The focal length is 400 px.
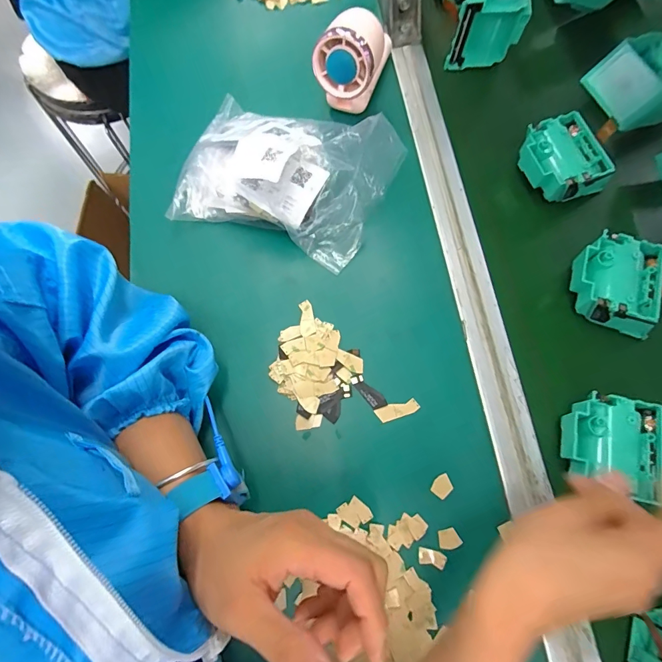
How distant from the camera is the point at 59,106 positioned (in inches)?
31.16

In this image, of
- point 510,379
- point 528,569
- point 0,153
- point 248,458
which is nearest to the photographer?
point 528,569

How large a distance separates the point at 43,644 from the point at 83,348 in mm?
169

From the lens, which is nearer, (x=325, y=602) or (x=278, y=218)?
(x=325, y=602)

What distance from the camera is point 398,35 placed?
0.463m

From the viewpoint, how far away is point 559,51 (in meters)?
0.483

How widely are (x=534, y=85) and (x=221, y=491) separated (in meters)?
0.545

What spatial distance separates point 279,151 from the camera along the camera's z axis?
328 millimetres

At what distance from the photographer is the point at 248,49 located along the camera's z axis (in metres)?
0.498

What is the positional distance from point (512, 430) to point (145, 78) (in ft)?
1.840

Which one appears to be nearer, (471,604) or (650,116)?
(471,604)

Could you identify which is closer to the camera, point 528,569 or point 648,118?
point 528,569

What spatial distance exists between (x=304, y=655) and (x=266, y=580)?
0.036m

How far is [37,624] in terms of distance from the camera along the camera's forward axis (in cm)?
12.9

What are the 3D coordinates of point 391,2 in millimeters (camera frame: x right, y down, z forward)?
(68, -372, 449)

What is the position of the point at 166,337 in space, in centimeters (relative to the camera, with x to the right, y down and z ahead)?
(-12.1, 0.5, 29.2)

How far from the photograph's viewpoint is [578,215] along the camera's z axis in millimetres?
399

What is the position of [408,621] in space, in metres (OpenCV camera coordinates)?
(0.057, 0.214, 0.291)

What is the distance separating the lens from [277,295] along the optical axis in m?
0.412

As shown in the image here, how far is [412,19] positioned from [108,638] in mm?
603

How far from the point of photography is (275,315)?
0.415 metres

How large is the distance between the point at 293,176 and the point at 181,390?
0.212m

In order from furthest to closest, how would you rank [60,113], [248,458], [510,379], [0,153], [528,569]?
[0,153]
[60,113]
[248,458]
[510,379]
[528,569]
